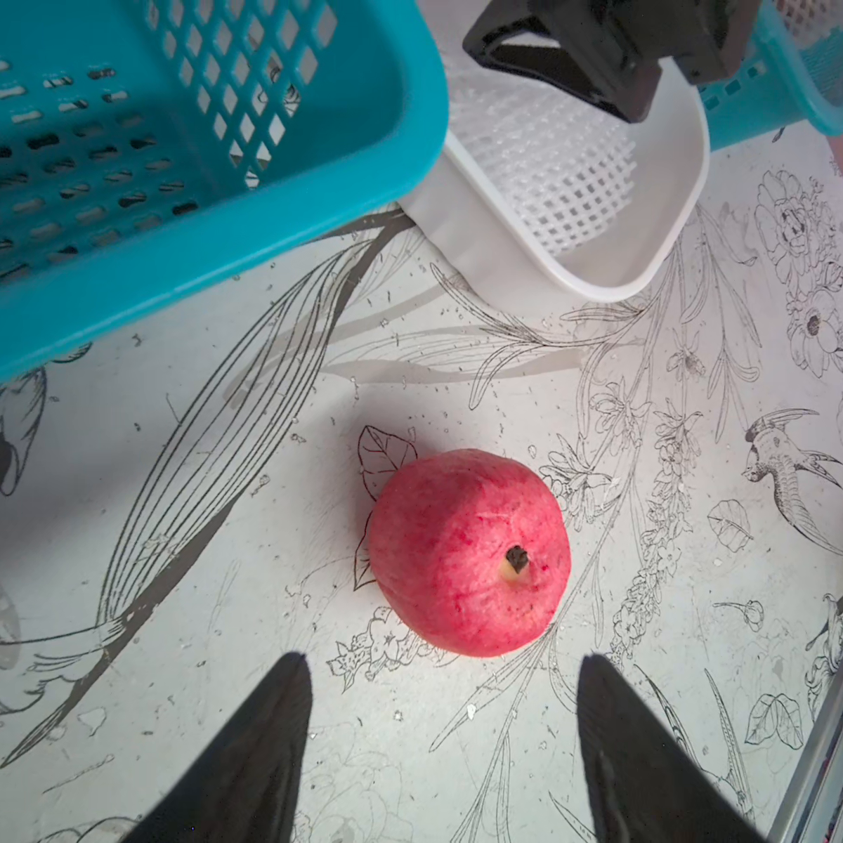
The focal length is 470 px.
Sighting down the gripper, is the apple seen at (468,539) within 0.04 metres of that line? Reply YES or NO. YES
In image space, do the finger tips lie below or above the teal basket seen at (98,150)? below
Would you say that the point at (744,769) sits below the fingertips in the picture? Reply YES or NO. YES
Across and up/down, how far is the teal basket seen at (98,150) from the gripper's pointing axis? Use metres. left by 0.131 metres and up by 0.091 metres
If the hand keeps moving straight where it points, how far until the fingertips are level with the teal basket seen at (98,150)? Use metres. 0.137 metres
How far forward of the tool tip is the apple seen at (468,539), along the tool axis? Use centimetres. 5.8 centimetres
